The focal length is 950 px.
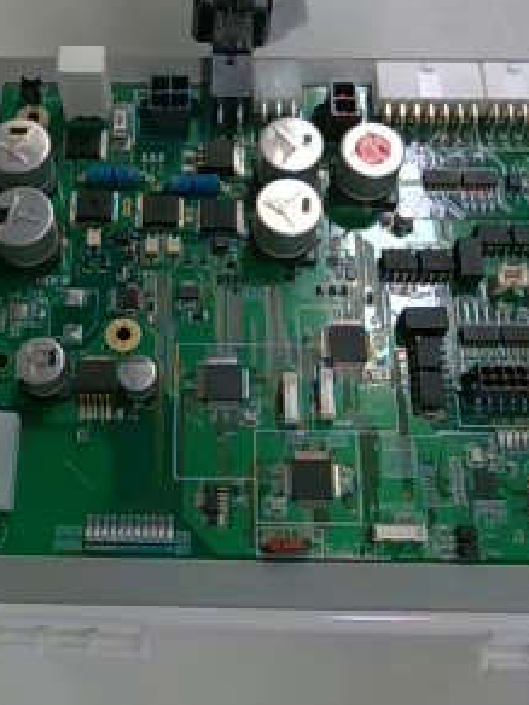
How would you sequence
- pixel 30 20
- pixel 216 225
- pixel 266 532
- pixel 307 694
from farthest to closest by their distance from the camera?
pixel 30 20
pixel 307 694
pixel 216 225
pixel 266 532

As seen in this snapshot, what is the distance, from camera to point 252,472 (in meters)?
0.246

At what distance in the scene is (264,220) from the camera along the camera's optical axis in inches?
9.86

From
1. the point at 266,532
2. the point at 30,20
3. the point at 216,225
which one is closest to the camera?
the point at 266,532

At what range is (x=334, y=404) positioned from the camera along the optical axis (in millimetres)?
253

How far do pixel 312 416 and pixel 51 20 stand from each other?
320 millimetres

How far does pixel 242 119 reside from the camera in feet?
0.900

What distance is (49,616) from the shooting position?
11.16 inches

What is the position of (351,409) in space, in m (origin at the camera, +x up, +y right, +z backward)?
(-0.014, 0.022, -0.252)

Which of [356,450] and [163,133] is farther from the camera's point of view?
[163,133]

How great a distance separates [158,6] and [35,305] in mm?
286

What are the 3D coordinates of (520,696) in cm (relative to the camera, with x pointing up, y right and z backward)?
(-12.9, 9.6, -38.8)

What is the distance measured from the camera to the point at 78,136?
0.273m

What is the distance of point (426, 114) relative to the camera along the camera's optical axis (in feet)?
0.914

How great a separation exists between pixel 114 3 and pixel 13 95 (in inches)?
9.08

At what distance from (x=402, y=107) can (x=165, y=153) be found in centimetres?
7.0

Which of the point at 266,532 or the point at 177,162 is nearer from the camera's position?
the point at 266,532

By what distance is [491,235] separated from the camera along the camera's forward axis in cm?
26.7

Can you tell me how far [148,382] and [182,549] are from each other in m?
0.041

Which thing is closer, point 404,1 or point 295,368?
point 295,368

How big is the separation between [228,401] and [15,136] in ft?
0.308

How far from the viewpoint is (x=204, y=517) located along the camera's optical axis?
24.2 cm

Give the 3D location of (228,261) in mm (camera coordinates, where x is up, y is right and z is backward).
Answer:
(25, -10, -263)
